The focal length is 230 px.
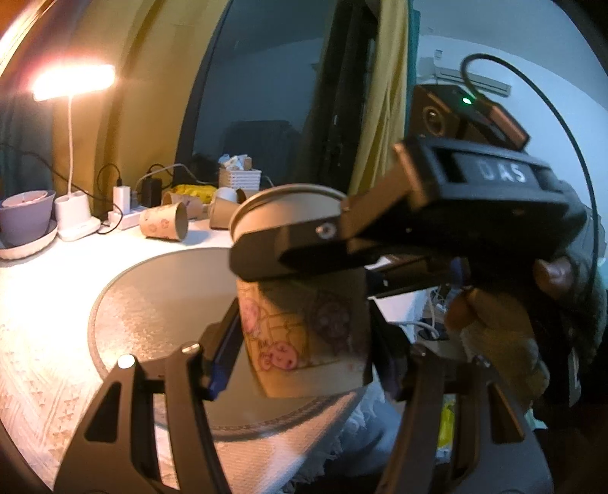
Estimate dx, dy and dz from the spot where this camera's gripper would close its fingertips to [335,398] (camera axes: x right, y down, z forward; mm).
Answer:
(28, 91, 34)

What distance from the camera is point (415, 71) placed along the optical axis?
1.032 metres

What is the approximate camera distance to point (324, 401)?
0.160 metres

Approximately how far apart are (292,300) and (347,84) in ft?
4.605

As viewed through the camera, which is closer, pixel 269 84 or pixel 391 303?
pixel 391 303

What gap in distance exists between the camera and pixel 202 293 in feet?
0.861

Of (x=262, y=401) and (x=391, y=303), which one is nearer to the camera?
(x=262, y=401)

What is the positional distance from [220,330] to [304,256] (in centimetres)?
5.3

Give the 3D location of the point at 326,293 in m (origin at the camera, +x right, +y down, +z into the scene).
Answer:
(0.009, 0.017, 0.086)

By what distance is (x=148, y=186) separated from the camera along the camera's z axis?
0.454 m

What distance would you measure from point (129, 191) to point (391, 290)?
0.537 meters

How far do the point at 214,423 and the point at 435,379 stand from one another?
0.148m

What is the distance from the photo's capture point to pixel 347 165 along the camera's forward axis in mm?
1219

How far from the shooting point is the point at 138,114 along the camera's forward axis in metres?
0.366

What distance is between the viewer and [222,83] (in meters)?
0.681

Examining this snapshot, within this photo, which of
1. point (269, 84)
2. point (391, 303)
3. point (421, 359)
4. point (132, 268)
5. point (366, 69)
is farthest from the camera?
point (366, 69)

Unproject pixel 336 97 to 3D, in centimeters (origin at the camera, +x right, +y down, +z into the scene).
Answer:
(18.8, -83.8, 109.9)

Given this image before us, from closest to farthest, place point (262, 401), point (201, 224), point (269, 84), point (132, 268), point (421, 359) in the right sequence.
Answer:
point (421, 359), point (262, 401), point (132, 268), point (201, 224), point (269, 84)

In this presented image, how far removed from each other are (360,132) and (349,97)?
22.7cm

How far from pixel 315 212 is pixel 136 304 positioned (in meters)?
0.236

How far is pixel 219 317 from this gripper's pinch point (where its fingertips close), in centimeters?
14.0

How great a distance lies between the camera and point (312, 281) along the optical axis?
0.086 metres

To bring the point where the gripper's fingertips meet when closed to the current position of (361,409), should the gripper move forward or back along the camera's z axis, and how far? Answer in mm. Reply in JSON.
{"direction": "forward", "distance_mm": 85}

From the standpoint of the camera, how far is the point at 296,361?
0.263ft

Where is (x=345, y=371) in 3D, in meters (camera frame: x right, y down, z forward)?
(0.017, 0.048, 0.080)

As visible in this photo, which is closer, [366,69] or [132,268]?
[132,268]

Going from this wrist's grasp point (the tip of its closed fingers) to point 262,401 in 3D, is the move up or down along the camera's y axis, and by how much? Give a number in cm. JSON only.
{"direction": "down", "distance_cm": 8.3}
